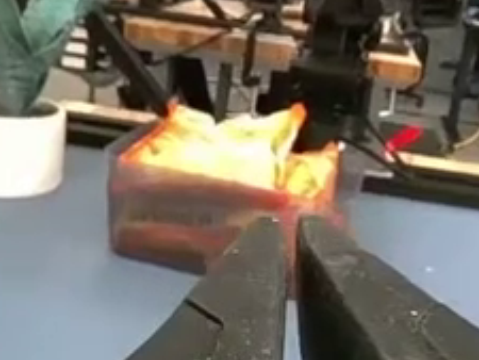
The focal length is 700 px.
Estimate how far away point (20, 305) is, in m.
0.446
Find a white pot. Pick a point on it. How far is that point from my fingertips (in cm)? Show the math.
Where the fingertips would meet: at (304, 260), depth ≈ 10.9 cm
White pot: at (11, 148), depth ≈ 60.5 cm
Ahead = object depth - fingertip depth = 60.5 - 10.9 = 49.6 cm
Right of the fingertips ≈ -20.8 cm
Down from the fingertips ≈ -1.4 cm
Distance = √(ahead² + right² + down²) = √(49.6² + (-20.8)² + (-1.4)²) = 53.8 cm
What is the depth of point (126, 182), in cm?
51.4
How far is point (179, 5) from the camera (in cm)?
215.5
